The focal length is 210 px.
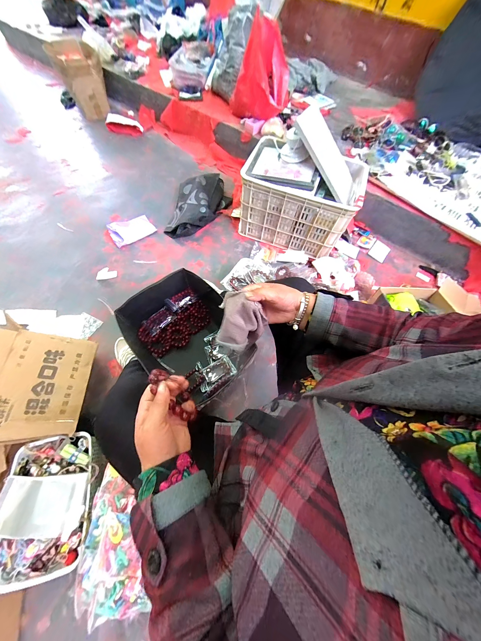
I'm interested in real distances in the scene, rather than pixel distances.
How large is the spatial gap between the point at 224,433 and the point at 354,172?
125.1cm

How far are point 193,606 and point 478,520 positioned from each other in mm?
248

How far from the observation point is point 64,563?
502mm

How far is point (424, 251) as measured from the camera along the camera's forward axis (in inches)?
43.45

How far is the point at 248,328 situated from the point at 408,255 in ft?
4.023

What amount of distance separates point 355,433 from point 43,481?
75.6 cm

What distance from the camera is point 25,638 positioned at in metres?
0.510

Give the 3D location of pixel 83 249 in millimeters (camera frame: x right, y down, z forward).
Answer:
(-795, -360, 1082)

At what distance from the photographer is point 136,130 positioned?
154.7 centimetres

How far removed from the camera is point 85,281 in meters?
0.940

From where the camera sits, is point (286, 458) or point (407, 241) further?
point (407, 241)

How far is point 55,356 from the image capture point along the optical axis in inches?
24.84

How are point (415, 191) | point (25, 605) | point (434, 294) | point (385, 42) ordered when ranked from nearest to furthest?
point (25, 605), point (434, 294), point (415, 191), point (385, 42)

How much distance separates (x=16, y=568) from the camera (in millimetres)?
494

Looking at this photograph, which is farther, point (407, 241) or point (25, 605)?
point (407, 241)

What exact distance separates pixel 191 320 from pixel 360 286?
0.806 m

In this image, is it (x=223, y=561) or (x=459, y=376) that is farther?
(x=223, y=561)

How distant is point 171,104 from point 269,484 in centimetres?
212.0

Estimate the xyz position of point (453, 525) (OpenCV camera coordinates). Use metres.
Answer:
(0.123, 0.119, 0.124)

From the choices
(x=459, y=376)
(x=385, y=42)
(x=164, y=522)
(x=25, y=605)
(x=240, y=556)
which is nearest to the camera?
(x=459, y=376)

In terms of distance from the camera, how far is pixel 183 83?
1496mm

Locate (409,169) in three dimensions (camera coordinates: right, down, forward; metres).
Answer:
(0.917, -0.818, 1.164)

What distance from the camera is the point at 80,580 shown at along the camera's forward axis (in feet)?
1.492
